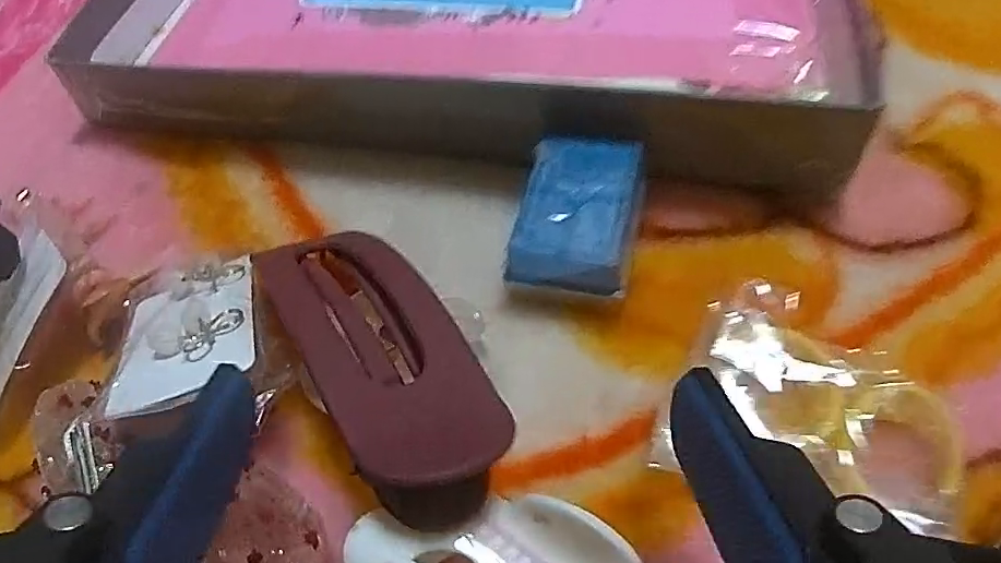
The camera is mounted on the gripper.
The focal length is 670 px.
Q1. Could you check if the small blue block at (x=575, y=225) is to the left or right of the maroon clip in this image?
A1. Right

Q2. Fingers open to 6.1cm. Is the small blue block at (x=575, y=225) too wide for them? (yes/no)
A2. No

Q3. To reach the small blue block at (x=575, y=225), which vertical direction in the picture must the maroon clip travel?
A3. Up

